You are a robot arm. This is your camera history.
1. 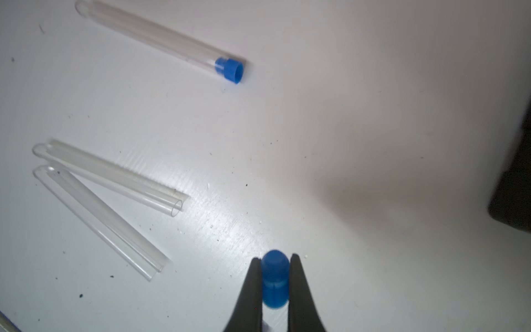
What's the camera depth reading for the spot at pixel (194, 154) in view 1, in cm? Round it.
17 centimeters
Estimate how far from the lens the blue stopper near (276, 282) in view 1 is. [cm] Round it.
8 centimeters
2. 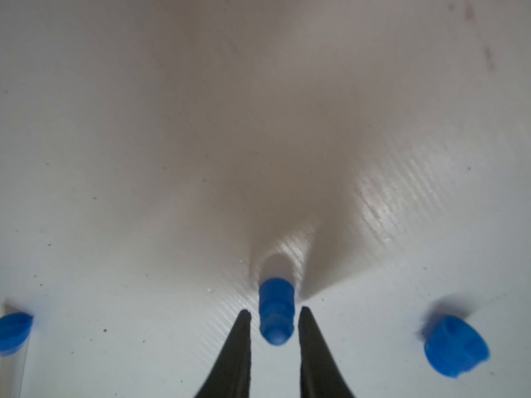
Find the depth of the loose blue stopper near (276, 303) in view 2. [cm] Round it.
9 centimeters
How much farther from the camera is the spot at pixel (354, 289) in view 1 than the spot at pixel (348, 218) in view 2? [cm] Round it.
8 centimeters
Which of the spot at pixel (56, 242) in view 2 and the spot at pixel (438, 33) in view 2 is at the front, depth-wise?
the spot at pixel (438, 33) in view 2
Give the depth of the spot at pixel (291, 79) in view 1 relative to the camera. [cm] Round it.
17 centimeters
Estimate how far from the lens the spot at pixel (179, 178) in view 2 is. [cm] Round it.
9 centimeters
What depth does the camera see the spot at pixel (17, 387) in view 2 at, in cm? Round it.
17 centimeters
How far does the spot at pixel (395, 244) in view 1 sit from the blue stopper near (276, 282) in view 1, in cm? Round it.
14 centimeters
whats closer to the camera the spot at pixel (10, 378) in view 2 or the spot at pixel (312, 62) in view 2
the spot at pixel (312, 62) in view 2
